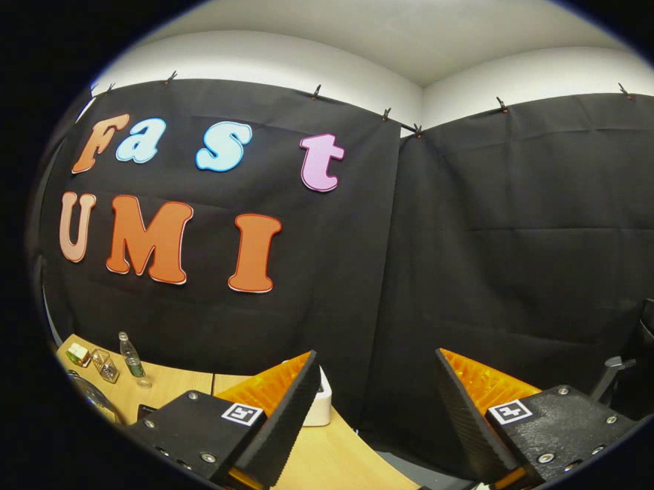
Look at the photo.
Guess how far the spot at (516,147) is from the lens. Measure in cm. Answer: 46.2 cm.
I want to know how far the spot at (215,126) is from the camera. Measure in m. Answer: 0.634 m.
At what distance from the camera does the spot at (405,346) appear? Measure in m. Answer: 0.740 m.
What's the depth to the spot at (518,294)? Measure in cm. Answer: 44.1 cm.
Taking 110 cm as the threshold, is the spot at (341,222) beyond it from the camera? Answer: Nope.
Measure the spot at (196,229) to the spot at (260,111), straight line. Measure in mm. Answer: 499 mm.
